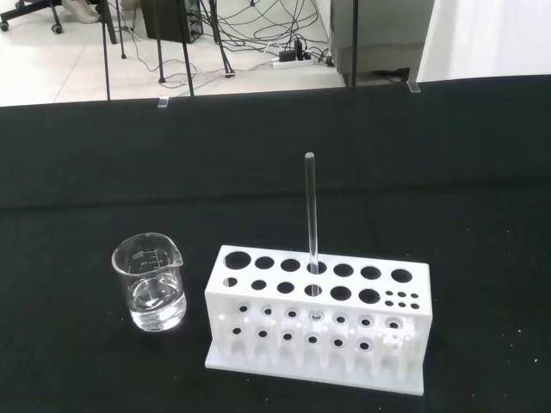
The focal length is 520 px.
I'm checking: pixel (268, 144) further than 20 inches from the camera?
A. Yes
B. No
A. Yes
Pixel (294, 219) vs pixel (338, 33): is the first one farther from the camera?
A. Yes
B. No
B. No
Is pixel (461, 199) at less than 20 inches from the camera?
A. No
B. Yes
A. No
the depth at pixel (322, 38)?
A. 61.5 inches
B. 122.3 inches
B. 122.3 inches
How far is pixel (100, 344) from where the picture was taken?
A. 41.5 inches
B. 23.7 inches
B. 23.7 inches
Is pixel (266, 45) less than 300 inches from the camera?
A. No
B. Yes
B. Yes
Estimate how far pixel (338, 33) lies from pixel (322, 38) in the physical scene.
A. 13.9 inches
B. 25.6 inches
B. 25.6 inches
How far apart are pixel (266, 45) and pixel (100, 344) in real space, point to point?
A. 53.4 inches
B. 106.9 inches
B. 106.9 inches
